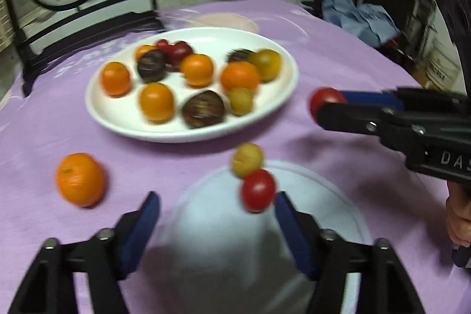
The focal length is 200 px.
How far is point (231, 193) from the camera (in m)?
0.154
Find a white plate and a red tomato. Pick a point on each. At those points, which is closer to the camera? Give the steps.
White plate: at (121, 115), depth: about 20.7 cm
Red tomato: at (258, 191), depth: about 13.1 cm
Compare the depths: 13.1 < 20.7
Closer to the camera: red tomato
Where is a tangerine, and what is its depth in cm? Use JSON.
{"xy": [80, 178], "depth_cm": 13.1}
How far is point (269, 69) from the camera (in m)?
0.217
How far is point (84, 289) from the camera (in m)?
0.098
